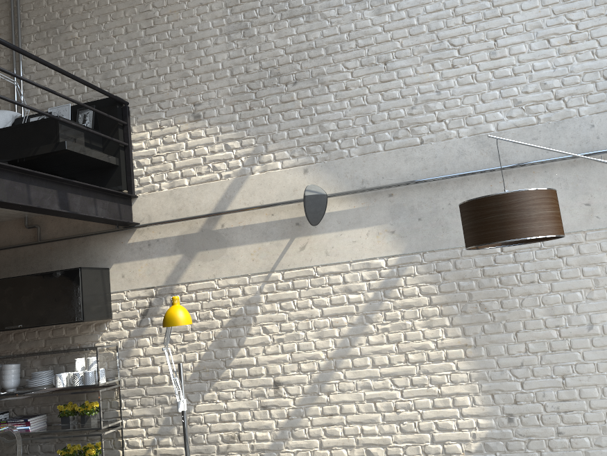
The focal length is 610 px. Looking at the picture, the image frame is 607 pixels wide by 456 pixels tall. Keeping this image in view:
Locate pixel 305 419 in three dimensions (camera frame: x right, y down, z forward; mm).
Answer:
(15, 1407, 4602)

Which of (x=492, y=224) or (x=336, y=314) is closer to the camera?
(x=492, y=224)

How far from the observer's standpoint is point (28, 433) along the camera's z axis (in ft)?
16.1

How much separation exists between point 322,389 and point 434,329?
940 mm

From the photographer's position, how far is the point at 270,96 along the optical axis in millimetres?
4900

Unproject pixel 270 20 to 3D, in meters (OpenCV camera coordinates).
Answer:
(-0.27, -1.70, 4.96)

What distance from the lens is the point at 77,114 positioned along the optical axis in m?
5.25

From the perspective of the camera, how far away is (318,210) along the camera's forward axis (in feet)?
14.6

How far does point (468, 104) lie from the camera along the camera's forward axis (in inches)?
175

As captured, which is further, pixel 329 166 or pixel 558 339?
pixel 329 166

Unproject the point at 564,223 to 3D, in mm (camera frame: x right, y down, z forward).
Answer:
(1784, -30, 4203)

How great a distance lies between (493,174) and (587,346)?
1300mm

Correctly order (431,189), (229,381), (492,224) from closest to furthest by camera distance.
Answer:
(492,224) < (431,189) < (229,381)

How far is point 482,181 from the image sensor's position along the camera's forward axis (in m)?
4.38

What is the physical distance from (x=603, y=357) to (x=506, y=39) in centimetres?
230

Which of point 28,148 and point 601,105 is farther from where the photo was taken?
point 28,148

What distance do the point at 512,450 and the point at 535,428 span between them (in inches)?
8.3

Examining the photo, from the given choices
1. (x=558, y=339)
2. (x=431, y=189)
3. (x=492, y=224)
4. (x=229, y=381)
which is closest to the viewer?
(x=492, y=224)

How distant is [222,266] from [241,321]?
0.45m

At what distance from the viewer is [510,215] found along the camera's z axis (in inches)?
132

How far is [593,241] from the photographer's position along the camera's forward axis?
4.15 metres

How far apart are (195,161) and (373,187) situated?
1.51m

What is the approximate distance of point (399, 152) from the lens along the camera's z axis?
180 inches
